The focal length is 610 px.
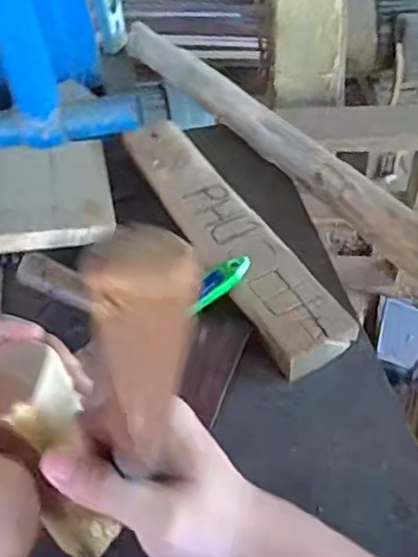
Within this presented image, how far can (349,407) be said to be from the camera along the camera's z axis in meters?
0.505

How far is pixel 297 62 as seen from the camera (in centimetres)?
122.6

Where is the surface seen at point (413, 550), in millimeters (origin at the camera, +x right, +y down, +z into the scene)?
(147, 193, 441)

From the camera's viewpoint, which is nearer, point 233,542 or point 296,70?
point 233,542

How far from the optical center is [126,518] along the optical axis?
28.8 cm

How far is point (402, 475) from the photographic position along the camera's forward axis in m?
0.468

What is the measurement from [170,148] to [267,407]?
1.131ft

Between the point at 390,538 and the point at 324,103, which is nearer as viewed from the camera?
the point at 390,538

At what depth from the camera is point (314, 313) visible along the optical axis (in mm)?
545

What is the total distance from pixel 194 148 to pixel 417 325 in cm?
96.2

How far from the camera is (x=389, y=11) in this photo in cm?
138.6

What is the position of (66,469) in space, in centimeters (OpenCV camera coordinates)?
(-6.6, 8.8, 29.5)

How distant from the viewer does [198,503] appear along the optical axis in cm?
30.1

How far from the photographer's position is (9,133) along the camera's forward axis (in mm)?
412

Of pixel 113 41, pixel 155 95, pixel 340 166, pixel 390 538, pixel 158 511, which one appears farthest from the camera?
pixel 155 95

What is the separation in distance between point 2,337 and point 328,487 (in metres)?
0.271

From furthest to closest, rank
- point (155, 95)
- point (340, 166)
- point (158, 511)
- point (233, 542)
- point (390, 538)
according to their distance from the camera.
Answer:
1. point (155, 95)
2. point (340, 166)
3. point (390, 538)
4. point (233, 542)
5. point (158, 511)

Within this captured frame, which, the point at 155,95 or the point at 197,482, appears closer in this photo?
the point at 197,482

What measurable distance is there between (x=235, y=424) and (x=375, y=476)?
0.115 meters

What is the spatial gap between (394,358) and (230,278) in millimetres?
973

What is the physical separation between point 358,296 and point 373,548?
1.092m

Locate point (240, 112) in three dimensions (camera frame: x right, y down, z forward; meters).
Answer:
(0.042, -0.219, 0.781)

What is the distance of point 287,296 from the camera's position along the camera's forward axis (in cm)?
55.9
